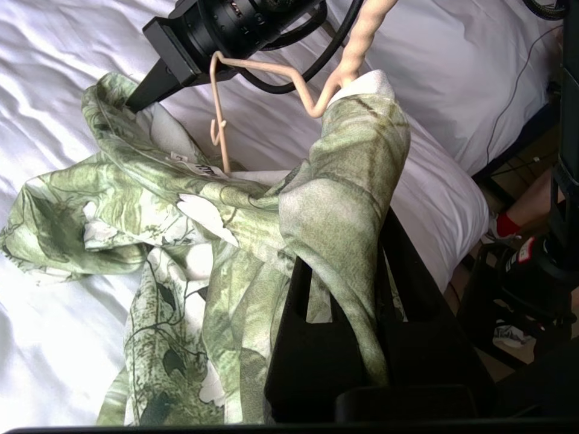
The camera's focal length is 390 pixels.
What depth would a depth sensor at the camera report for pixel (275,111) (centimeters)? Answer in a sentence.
It's roughly 55.9 centimeters from the lens.
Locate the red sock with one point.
(505,225)
